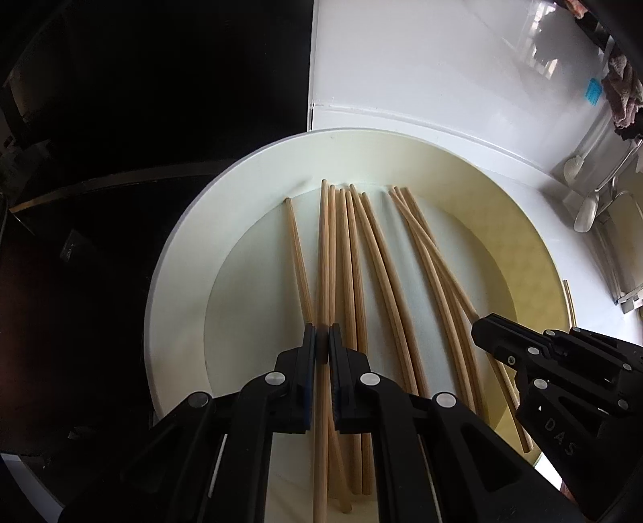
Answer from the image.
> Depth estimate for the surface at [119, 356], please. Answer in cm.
roughly 15.2cm
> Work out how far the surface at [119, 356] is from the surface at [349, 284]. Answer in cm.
roughly 20.7cm
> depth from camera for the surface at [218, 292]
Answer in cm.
roughly 16.8cm
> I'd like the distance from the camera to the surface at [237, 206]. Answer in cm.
roughly 16.8cm
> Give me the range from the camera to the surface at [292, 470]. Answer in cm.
roughly 11.9cm
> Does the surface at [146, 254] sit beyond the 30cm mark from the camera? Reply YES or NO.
NO
